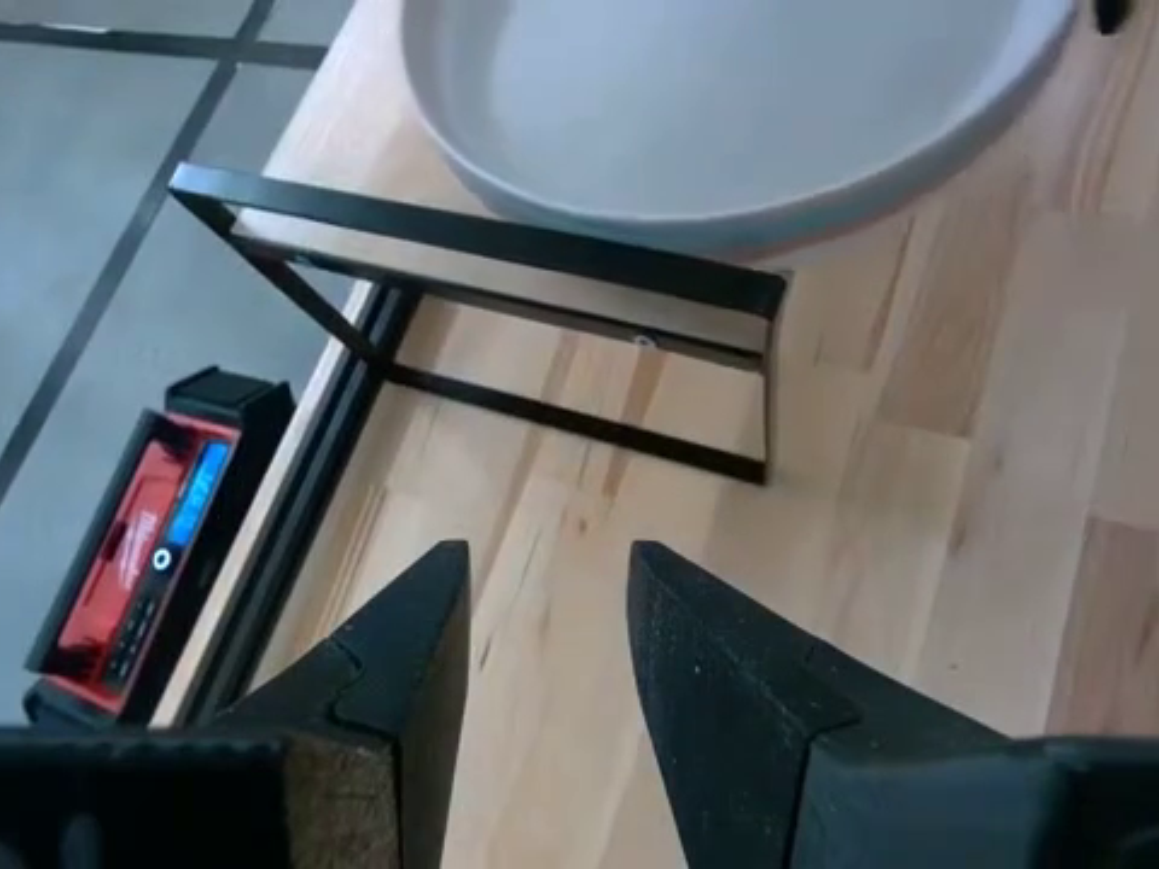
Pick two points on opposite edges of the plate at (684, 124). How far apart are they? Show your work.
Actual size ~ 15.2 cm
Edge pixels: (428, 129), (1003, 129)
Size in pixels = 1003 - 428 = 575 px
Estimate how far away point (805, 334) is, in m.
0.36
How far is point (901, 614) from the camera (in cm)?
30.9
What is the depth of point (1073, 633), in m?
0.29
